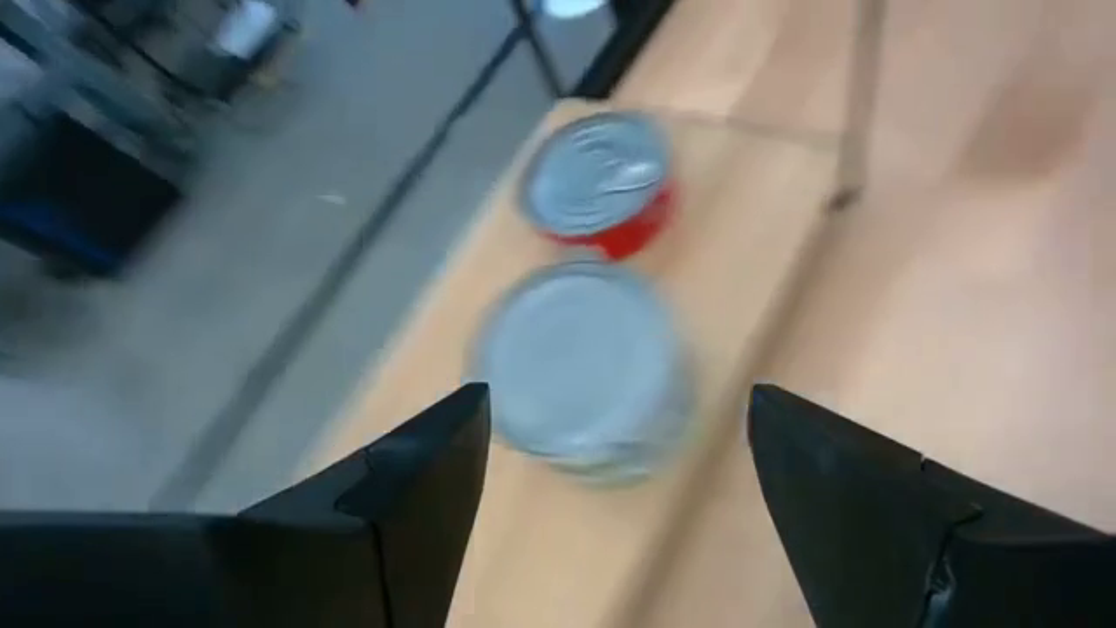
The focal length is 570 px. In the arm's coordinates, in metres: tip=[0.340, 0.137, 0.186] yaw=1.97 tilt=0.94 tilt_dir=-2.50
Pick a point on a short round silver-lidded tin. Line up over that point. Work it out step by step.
Short round silver-lidded tin: pixel (585, 370)
Going straight down, the gripper lands at: (718, 565)
Offset right in the picture ≈ -0.030 m
Offset up in the picture ≈ 0.054 m
Picture right, in the arm's axes = (cos(yaw), sin(yaw)) = (cos(1.97), sin(1.97)) = (-0.389, 0.921)
Picture up, in the arm's axes = (-sin(yaw), cos(yaw)) = (-0.921, -0.389)
Move = offset right × picture right + offset up × picture up = -0.030 × (-0.389, 0.921) + 0.054 × (-0.921, -0.389) = (-0.038, -0.049) m
Goal = tip + move = (0.340, 0.137) + (-0.038, -0.049) = (0.302, 0.088) m
Length of the move = √((-0.038)² + (-0.049)²) = 0.062 m
Lined up to begin with (within 0.02 m)? 0.062 ≥ 0.02, so no
